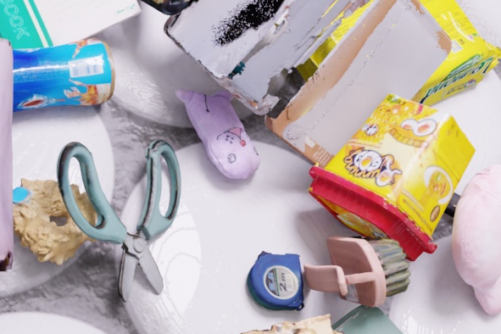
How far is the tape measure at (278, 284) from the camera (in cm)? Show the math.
Edge pixels: (275, 254), (275, 310)
Physical size parallel to the image plane ~ 5.5 cm
Size in the image = 310 - 254 = 56 px
Focal length ~ 780 px
Depth = focal length * physical size / size in the image = 780 * 5.5 / 56 = 76.6 cm
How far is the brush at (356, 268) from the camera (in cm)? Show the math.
Edge pixels: (303, 269), (410, 274)
Physical size parallel to the image plane ~ 9.7 cm
Size in the image = sqrt((410 - 303)**2 + (274 - 269)**2) = 107 px
Depth = focal length * physical size / size in the image = 780 * 9.7 / 107 = 70.7 cm
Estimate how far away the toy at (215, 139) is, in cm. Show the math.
Edge pixels: (200, 93), (245, 179)
Physical size parallel to the image plane ~ 10.0 cm
Size in the image = sqrt((245 - 200)**2 + (179 - 93)**2) = 97 px
Depth = focal length * physical size / size in the image = 780 * 10.0 / 97 = 80.4 cm
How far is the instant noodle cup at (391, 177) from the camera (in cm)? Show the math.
Edge pixels: (312, 166), (435, 230)
Physical size parallel to the image plane ~ 13.2 cm
Size in the image = sqrt((435 - 312)**2 + (230 - 166)**2) = 139 px
Depth = focal length * physical size / size in the image = 780 * 13.2 / 139 = 74.1 cm
